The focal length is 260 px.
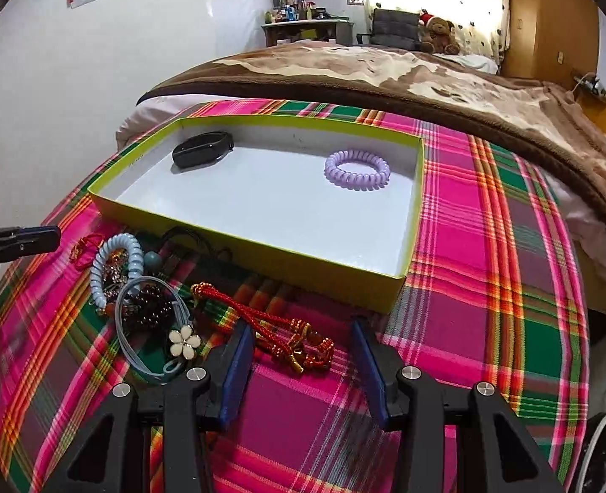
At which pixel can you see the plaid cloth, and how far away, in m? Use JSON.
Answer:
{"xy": [493, 313], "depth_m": 0.118}

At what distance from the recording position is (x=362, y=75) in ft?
2.15

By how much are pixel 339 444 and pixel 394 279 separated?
0.08 m

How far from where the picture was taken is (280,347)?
115 millimetres

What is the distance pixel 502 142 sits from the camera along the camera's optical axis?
0.32 metres

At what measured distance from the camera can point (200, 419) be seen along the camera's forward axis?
6.0cm

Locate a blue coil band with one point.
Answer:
(110, 267)

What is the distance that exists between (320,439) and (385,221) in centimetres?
13.7

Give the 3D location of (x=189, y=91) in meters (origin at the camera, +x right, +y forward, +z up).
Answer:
(-0.307, 0.570, 0.426)

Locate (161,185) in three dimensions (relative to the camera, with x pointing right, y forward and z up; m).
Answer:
(-0.138, 0.223, 0.061)

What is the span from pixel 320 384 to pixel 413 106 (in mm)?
459

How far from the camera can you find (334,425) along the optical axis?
94 mm

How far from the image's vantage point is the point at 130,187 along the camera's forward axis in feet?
0.76

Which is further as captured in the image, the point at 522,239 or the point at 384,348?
the point at 522,239

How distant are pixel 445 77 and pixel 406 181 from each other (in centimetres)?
107.3

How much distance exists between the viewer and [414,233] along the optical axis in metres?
0.12

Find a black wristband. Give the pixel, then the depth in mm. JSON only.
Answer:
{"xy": [203, 149], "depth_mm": 230}

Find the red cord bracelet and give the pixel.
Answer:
(290, 339)

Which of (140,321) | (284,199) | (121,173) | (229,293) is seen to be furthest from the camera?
(121,173)

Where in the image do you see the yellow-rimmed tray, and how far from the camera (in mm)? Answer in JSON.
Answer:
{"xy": [413, 233], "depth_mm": 127}

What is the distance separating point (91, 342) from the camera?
0.12 metres

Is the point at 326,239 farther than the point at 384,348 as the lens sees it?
Yes
